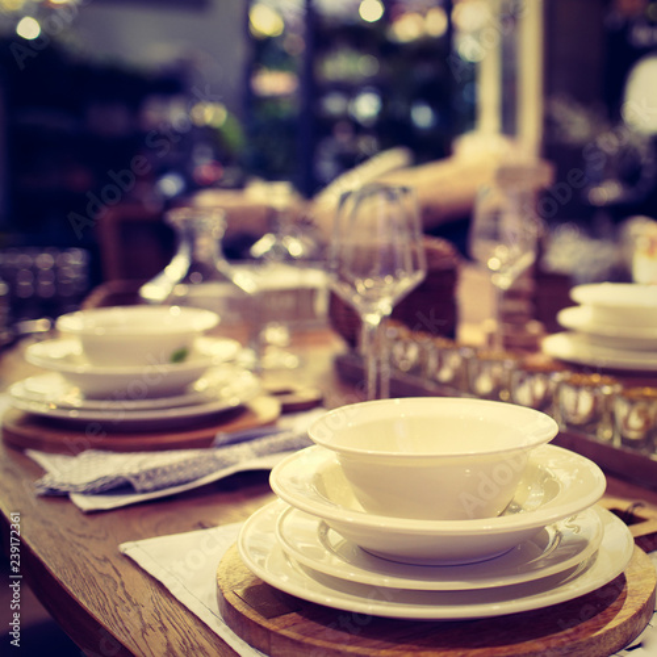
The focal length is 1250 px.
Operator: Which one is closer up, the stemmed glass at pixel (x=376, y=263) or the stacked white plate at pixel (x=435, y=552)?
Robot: The stacked white plate sits closer.
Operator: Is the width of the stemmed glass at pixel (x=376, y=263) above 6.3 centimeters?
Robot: Yep
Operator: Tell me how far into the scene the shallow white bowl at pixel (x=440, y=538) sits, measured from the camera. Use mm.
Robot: Estimated at 786 millimeters.
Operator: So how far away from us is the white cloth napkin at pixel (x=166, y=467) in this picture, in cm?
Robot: 117.4 centimeters.
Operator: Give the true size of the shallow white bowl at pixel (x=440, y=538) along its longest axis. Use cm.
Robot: Probably 20.4 centimeters.
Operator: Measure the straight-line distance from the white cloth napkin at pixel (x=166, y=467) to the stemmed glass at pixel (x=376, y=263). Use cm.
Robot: Approximately 32.7 centimeters.
